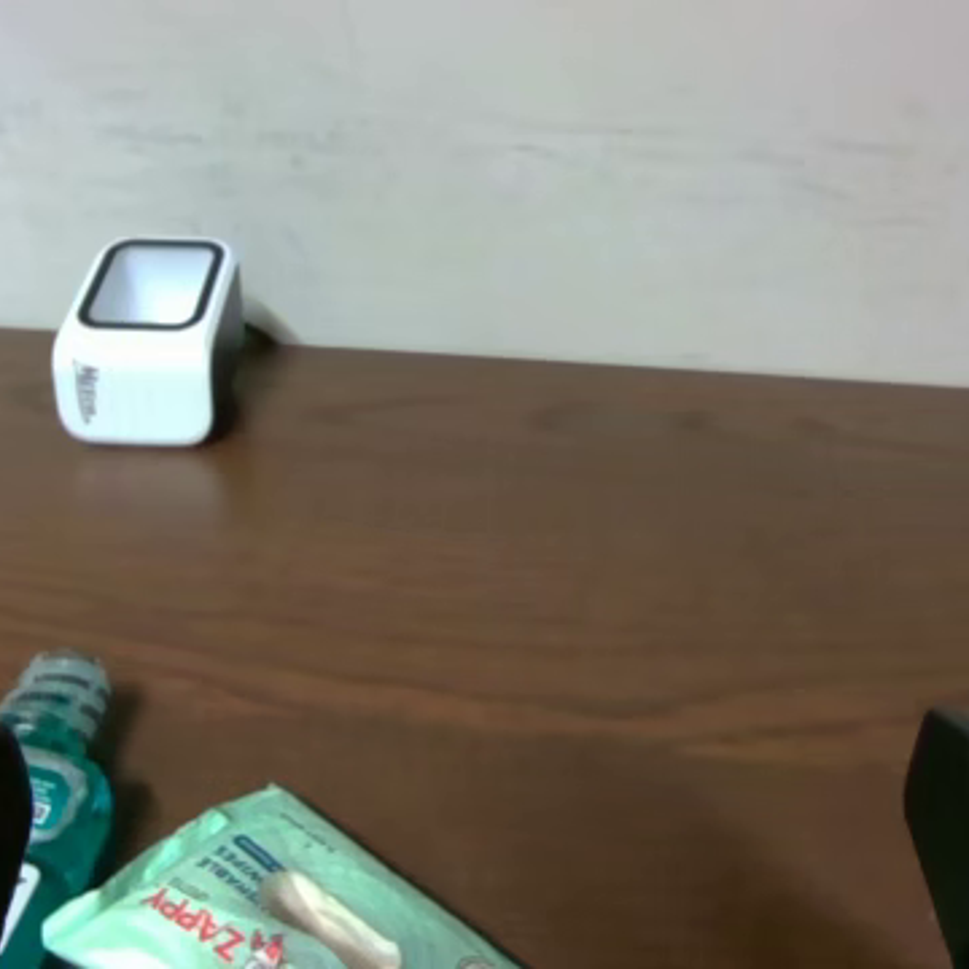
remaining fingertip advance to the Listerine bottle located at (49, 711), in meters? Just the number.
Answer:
0.151
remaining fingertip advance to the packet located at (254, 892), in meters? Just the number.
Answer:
0.089
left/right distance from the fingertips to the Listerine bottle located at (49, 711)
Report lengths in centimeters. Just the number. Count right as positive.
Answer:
-13.1
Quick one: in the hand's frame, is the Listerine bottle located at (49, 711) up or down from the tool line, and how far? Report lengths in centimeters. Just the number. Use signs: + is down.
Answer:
11.3
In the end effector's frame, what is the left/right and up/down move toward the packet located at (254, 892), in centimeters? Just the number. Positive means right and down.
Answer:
(-5.2, 12.0)
